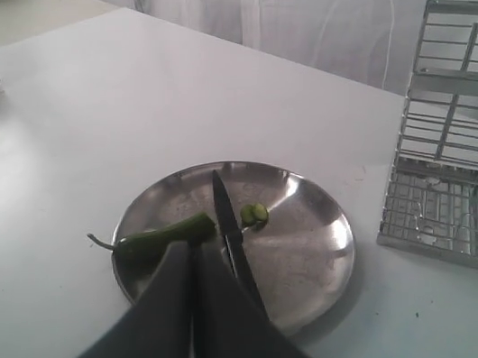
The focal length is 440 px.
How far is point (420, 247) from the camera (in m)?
0.458
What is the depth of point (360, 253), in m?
0.463
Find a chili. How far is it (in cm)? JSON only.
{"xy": [163, 235], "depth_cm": 46.9}
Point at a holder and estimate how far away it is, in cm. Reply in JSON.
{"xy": [441, 167], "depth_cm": 55.3}
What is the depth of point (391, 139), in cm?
62.2
